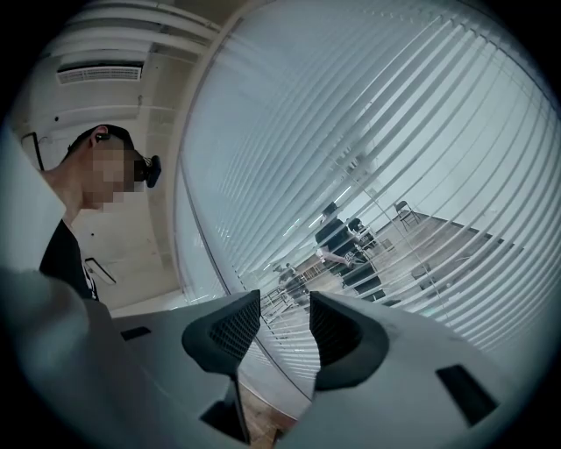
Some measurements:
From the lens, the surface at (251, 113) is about 26.2 cm away.
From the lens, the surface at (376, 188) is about 14.5 cm away.
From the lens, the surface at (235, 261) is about 38.7 cm away.
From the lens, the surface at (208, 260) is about 53.3 cm away.
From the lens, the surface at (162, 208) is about 123.6 cm away.
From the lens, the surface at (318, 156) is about 18.7 cm away.
